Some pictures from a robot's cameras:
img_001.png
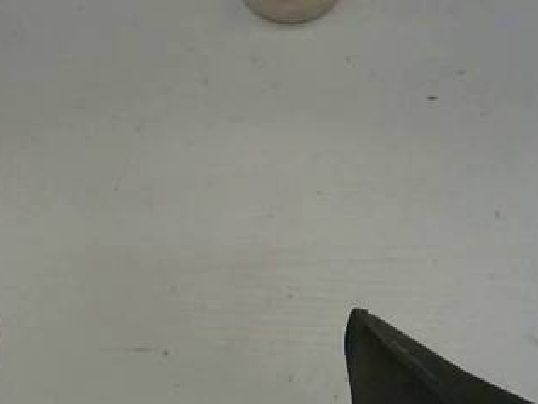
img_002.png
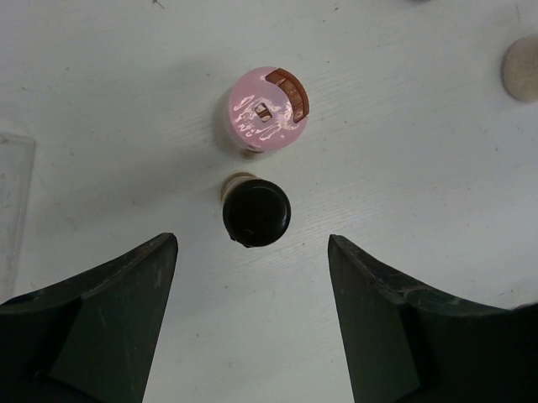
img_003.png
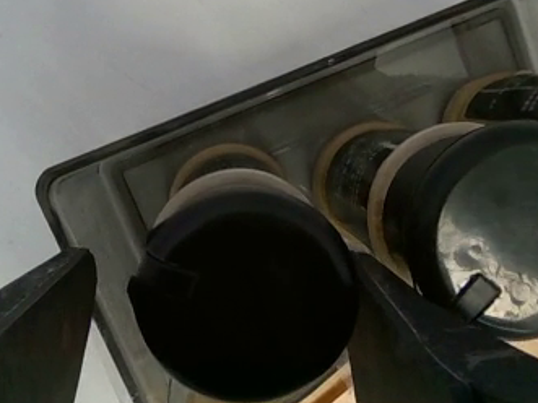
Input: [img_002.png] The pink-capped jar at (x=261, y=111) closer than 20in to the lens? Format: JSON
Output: {"result": true}
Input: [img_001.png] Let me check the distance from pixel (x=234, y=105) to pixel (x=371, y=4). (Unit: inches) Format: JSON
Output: {"result_in": 3.9}
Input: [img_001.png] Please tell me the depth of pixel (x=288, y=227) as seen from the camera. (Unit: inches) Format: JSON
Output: {"result_in": 14.4}
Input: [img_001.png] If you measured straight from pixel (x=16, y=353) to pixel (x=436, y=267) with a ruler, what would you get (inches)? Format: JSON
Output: {"result_in": 9.1}
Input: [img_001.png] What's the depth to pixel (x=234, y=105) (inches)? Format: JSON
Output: {"result_in": 15.3}
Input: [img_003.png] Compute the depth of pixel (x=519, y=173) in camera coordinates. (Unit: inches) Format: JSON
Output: {"result_in": 4.4}
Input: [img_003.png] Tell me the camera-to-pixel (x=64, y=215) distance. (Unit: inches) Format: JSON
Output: {"result_in": 5.9}
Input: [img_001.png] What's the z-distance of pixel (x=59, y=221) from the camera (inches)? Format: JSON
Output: {"result_in": 14.7}
